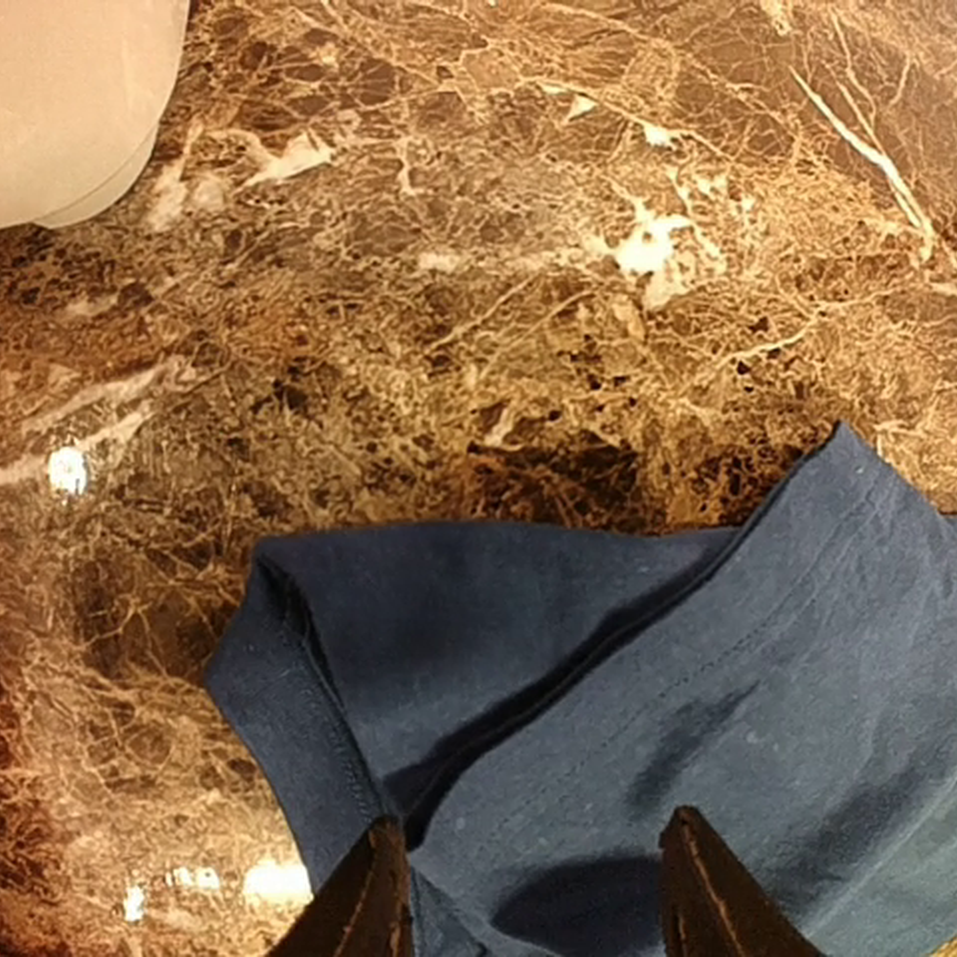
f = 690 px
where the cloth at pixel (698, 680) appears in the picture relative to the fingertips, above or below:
above
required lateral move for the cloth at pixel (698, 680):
right
